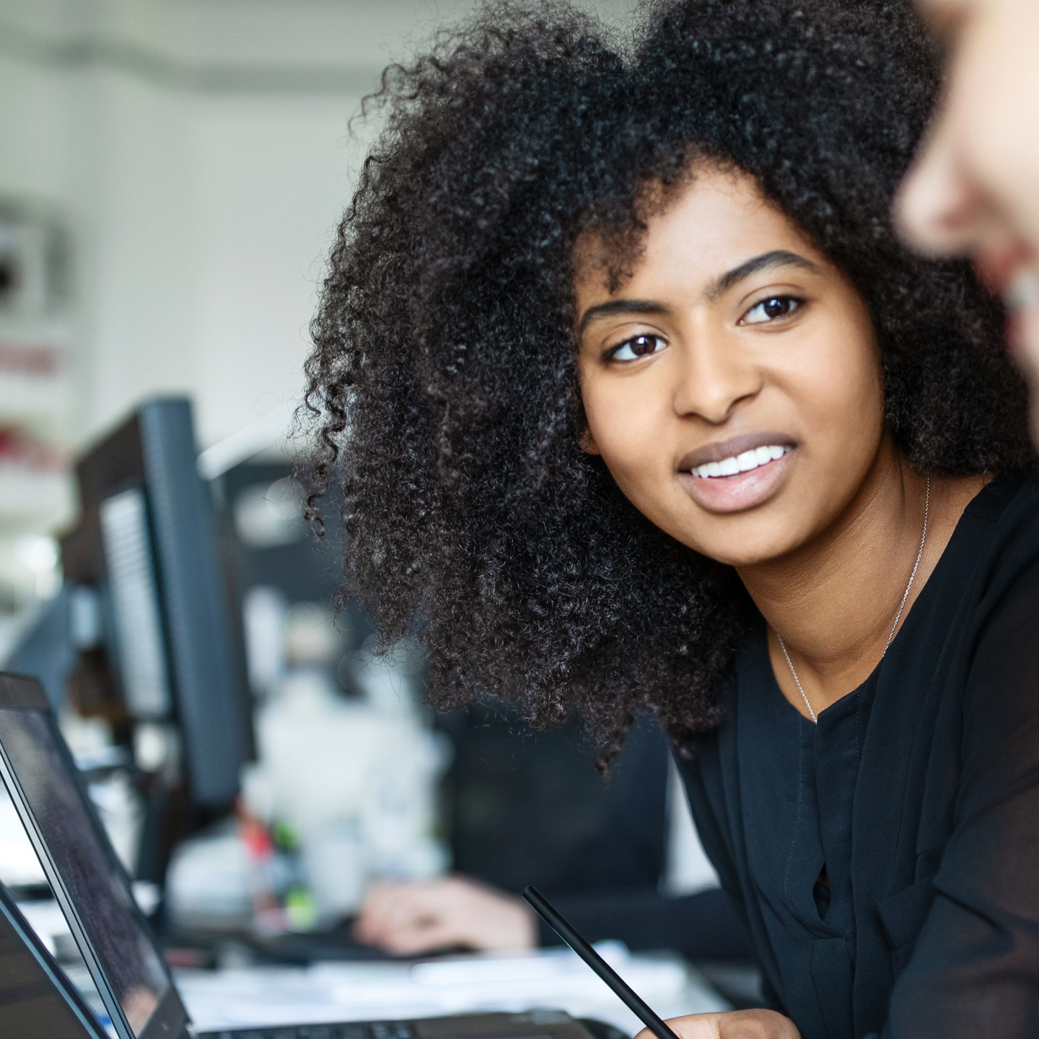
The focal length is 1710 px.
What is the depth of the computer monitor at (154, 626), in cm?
158.3
